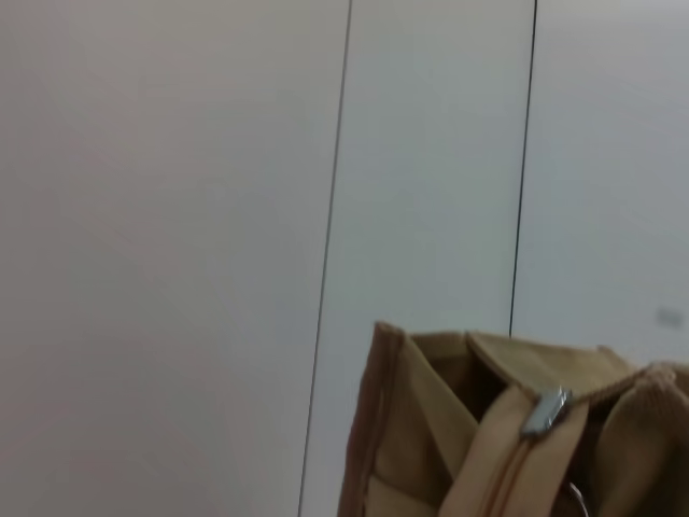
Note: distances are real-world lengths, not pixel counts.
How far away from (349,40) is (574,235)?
473 mm

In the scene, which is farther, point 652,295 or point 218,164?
point 652,295

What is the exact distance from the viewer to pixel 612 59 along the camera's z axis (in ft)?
3.052

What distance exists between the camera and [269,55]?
0.560 meters

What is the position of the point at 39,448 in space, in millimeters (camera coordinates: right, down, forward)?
(-183, 115, 407)

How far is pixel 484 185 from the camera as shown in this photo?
905 millimetres

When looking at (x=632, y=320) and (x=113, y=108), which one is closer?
(x=113, y=108)

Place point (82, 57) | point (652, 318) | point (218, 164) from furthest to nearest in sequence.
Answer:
point (652, 318)
point (218, 164)
point (82, 57)

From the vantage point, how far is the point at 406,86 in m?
0.735

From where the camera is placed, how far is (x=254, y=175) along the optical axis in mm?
549

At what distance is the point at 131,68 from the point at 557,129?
2.301ft

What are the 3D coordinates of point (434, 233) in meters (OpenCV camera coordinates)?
(0.118, -0.034, 0.798)

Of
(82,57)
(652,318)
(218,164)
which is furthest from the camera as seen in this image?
(652,318)

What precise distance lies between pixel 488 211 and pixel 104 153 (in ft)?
1.977

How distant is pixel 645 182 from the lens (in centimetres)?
88.6

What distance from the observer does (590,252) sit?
3.030 ft

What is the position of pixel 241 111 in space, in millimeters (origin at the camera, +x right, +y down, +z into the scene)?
(-78, -122, 536)

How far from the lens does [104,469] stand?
1.454 feet

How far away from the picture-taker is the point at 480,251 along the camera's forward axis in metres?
0.903

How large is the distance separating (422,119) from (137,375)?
1.505 ft

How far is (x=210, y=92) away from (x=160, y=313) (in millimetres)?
175

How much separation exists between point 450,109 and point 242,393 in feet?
1.511

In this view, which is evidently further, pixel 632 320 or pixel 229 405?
pixel 632 320
